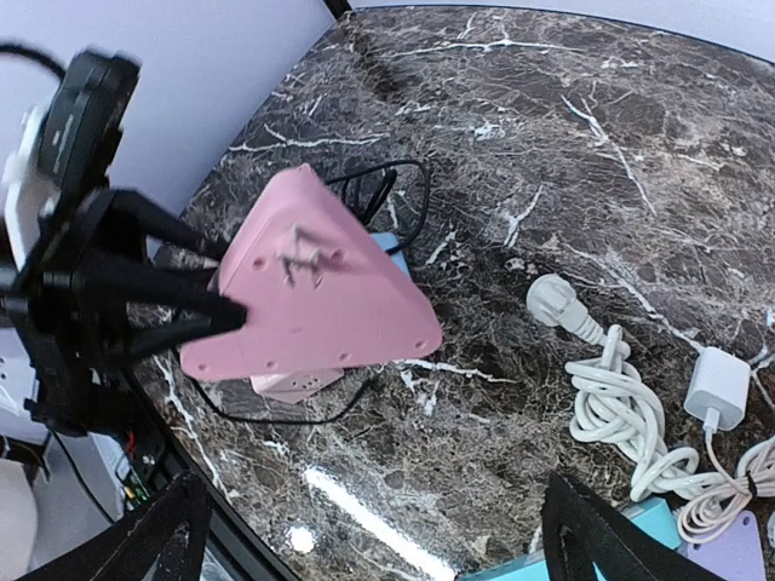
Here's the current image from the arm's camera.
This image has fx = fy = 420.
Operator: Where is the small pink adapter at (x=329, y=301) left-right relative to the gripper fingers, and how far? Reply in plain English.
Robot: The left/right displacement of the small pink adapter at (x=329, y=301) relative to the tool tip is 2.3 cm left.
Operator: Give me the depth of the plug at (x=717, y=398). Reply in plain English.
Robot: The plug at (x=717, y=398) lies at roughly 19.3 cm from the camera.
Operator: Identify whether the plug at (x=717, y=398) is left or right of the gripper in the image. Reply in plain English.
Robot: In this image, the plug at (x=717, y=398) sits on the gripper's right.
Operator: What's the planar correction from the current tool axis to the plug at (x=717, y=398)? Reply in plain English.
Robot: To line the gripper up with the plug at (x=717, y=398) in its own frame, it should move 21.3 cm right and 5.7 cm down.
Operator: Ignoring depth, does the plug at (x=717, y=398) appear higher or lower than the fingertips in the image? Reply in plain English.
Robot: The plug at (x=717, y=398) is higher in the image.
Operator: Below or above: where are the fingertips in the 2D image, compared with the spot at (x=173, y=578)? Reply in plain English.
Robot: The fingertips appear above the spot at (x=173, y=578) in the 2D image.
